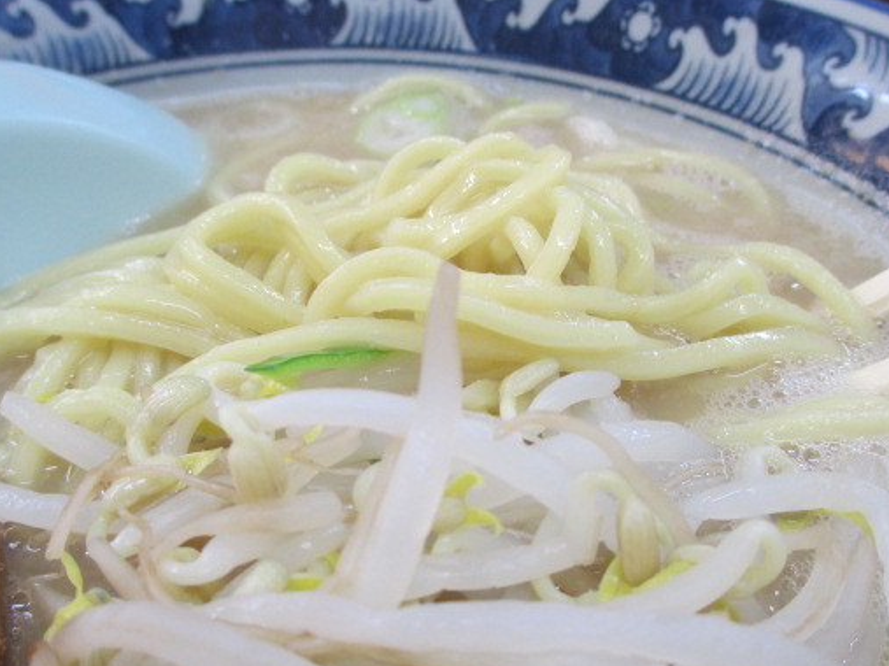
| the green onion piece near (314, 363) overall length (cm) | 2.1 |
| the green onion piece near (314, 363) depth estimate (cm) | 20.4 |
